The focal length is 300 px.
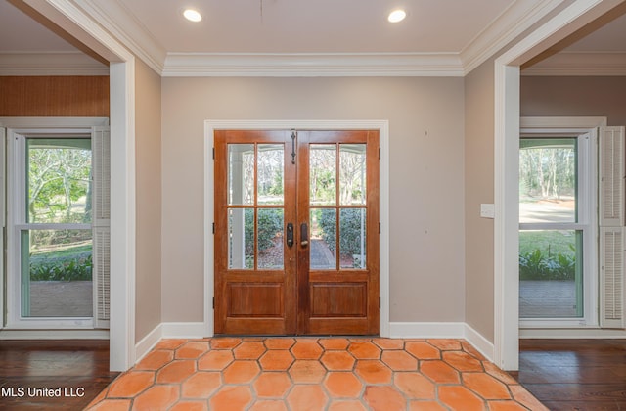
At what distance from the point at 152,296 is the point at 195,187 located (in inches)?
41.8

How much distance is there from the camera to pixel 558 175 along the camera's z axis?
3.05 m

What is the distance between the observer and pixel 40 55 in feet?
9.13

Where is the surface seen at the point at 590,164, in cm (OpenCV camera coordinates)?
(274, -40, 293)

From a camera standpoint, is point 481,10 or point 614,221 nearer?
point 481,10

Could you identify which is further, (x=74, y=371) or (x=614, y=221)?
(x=614, y=221)

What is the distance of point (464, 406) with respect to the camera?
1906 mm

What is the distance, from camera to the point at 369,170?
2869mm

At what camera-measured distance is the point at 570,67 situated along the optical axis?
113 inches

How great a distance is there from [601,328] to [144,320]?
427 centimetres

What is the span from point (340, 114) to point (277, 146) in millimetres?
690

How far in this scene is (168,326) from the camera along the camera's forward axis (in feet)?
9.33

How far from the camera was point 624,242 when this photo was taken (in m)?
2.88

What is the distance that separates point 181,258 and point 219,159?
1032mm

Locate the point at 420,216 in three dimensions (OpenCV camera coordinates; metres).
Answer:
(1.04, 0.11, 2.88)

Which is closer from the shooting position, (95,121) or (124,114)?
(124,114)

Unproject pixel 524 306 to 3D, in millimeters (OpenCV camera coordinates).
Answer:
(2203, 1053, 3080)

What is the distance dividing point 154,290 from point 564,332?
3955 millimetres

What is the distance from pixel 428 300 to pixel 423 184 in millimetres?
1132

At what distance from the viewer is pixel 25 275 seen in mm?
2990

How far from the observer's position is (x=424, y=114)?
2.87 m
